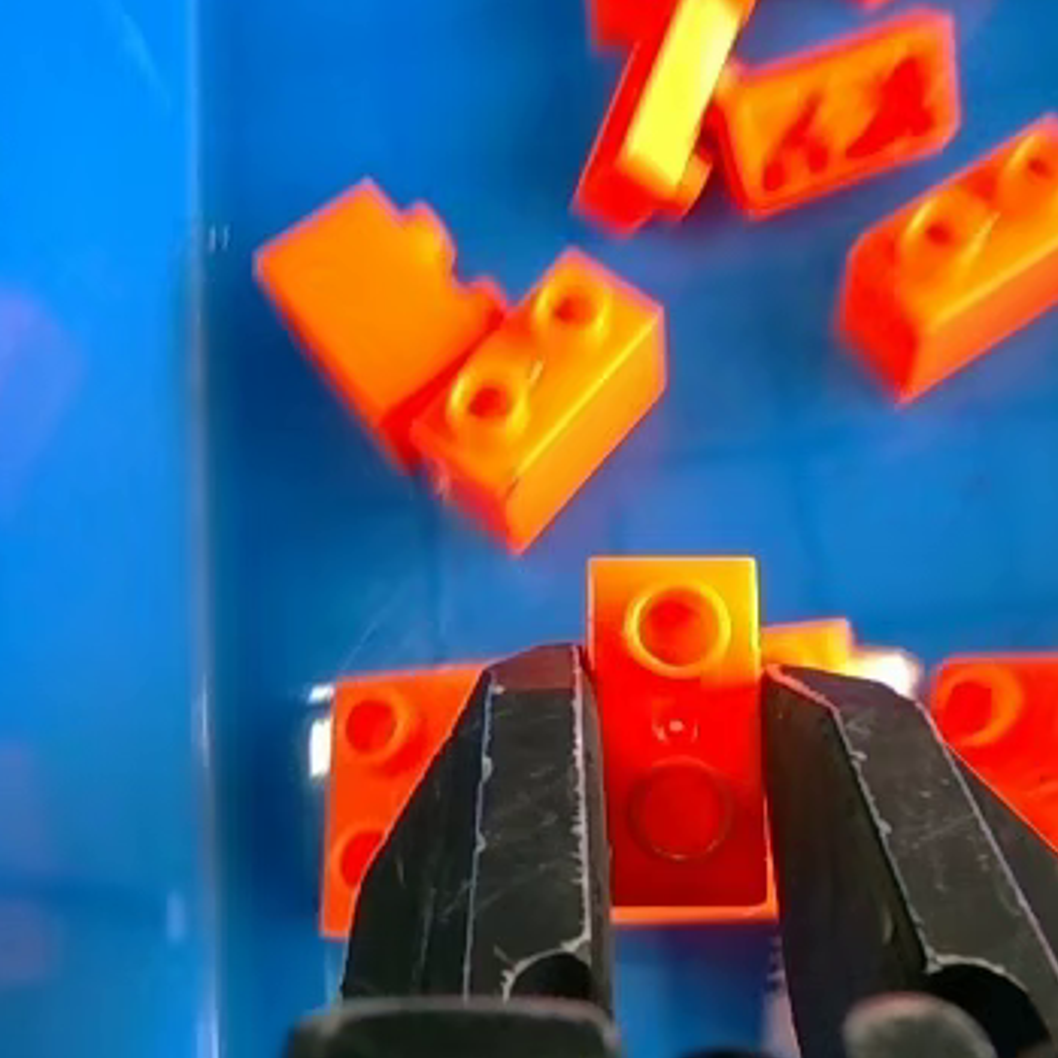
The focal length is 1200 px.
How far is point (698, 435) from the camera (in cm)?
16.8
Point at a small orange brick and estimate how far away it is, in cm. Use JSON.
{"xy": [677, 735], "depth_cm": 11.8}
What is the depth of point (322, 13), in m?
0.197
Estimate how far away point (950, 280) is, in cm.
15.3
